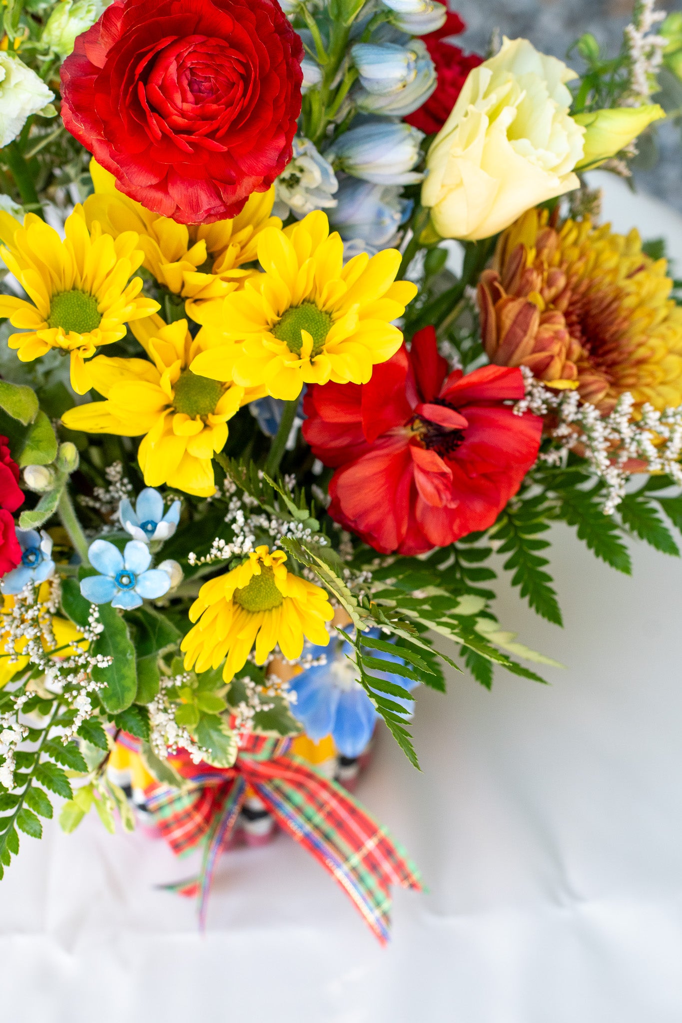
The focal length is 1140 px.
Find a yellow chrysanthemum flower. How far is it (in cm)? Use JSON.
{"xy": [309, 313], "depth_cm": 27.7}
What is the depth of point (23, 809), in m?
0.287
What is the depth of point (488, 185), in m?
0.295
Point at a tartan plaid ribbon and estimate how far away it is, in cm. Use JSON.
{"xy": [294, 813], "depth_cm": 41.6}
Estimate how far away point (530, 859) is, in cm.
41.5
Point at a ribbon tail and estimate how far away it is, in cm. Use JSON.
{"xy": [217, 842], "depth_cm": 41.5}
